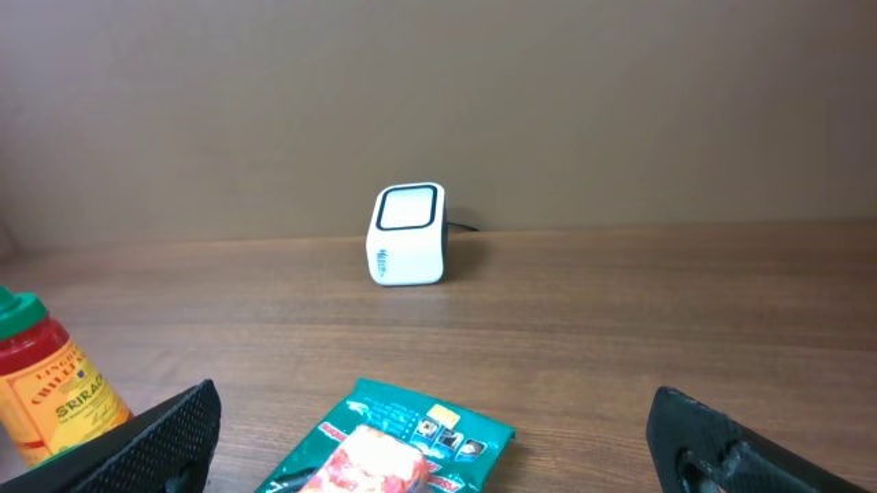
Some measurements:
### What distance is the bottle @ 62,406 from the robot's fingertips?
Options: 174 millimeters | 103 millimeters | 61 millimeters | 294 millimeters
294 millimeters

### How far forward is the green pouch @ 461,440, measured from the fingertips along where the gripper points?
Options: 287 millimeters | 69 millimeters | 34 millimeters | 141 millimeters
141 millimeters

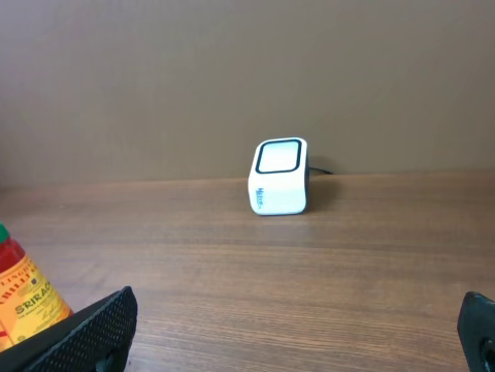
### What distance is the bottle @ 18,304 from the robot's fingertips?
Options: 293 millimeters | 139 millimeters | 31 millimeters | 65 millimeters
293 millimeters

